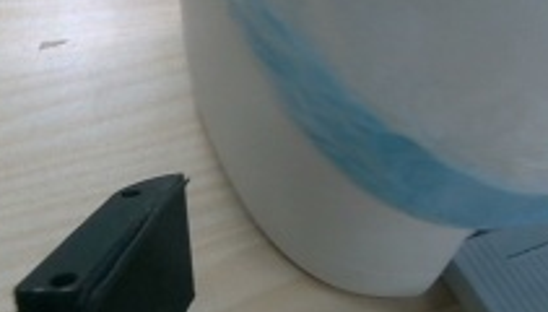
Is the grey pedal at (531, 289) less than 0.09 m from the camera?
No
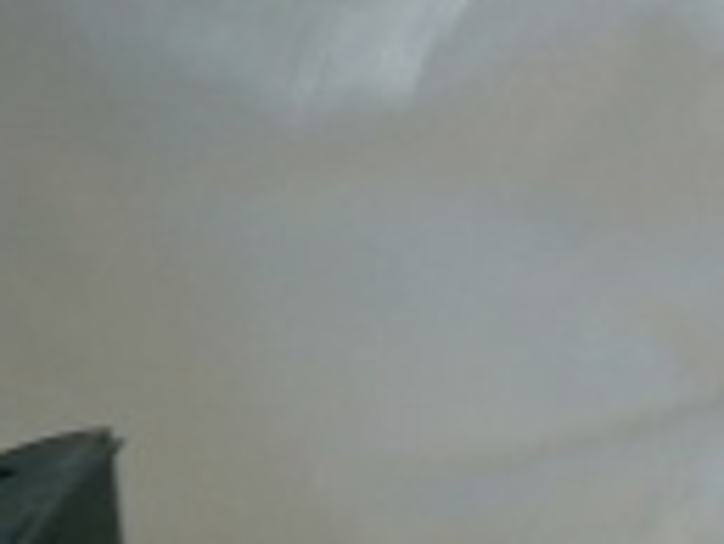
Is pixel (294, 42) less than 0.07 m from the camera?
No
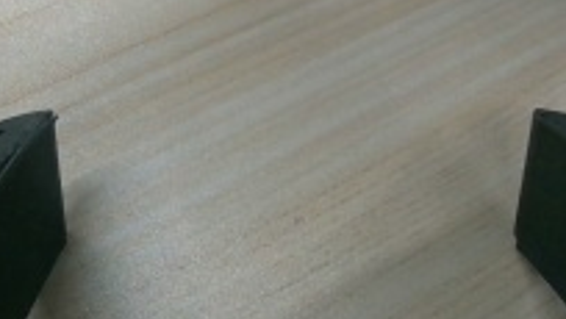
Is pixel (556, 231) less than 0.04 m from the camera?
No
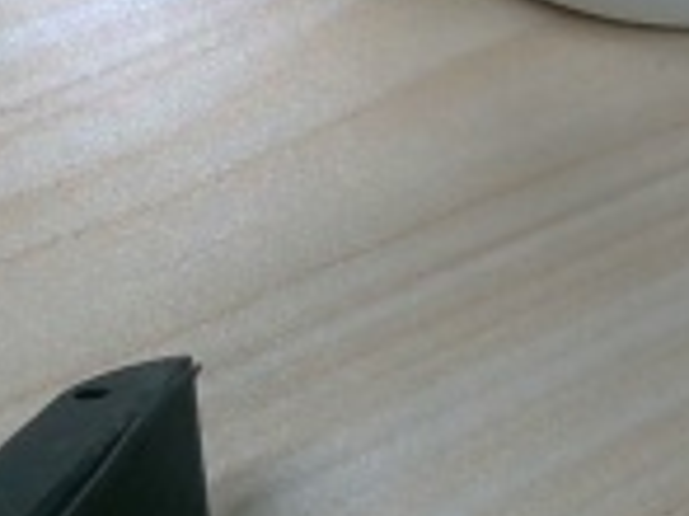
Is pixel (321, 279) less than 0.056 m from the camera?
No
